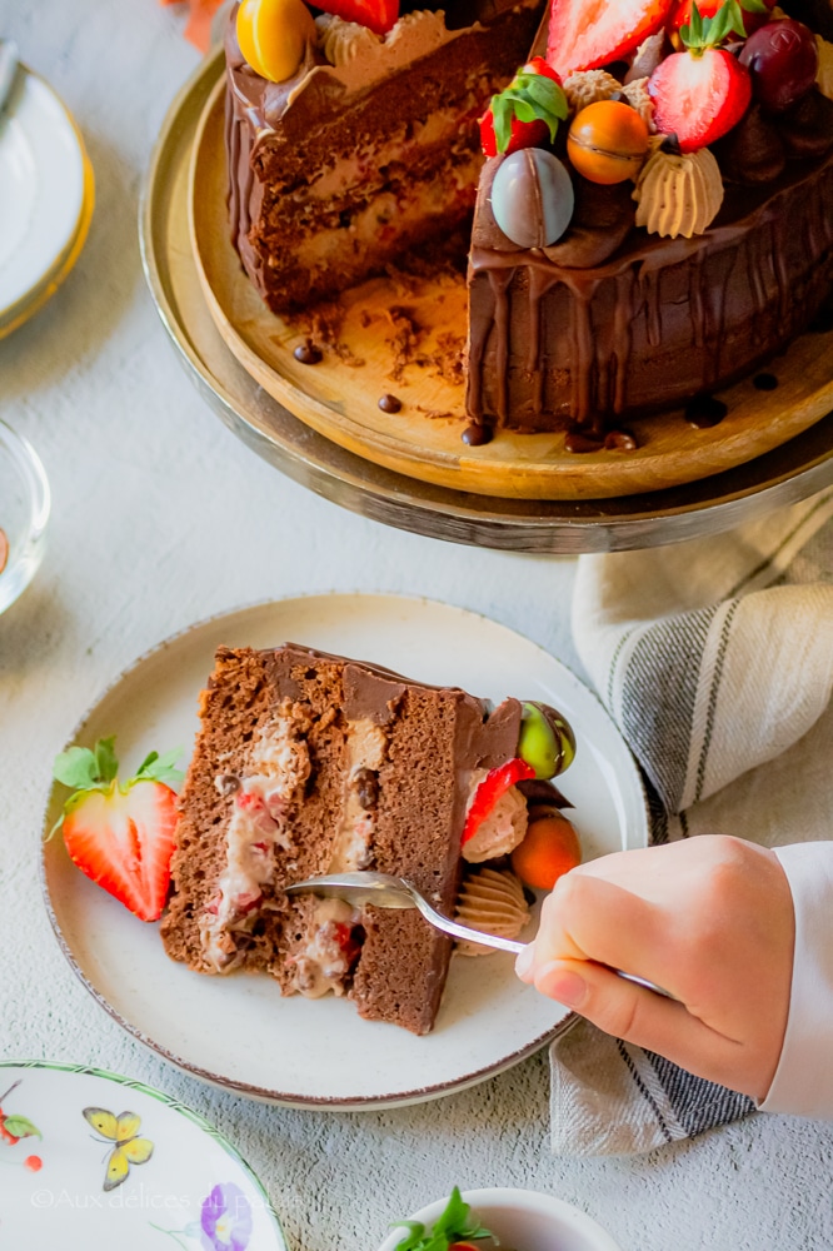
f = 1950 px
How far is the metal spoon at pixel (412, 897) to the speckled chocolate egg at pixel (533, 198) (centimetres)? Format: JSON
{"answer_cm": 21.6}
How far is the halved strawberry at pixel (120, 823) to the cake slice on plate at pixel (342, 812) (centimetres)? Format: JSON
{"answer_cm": 7.2}
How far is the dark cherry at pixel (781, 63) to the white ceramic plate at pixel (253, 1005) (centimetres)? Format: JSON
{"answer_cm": 33.3}
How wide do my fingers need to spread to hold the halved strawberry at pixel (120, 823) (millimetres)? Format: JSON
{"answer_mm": 38}
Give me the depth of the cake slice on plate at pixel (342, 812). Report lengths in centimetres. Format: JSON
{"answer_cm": 62.7}
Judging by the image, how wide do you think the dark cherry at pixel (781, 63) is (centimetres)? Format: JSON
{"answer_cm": 2.4}
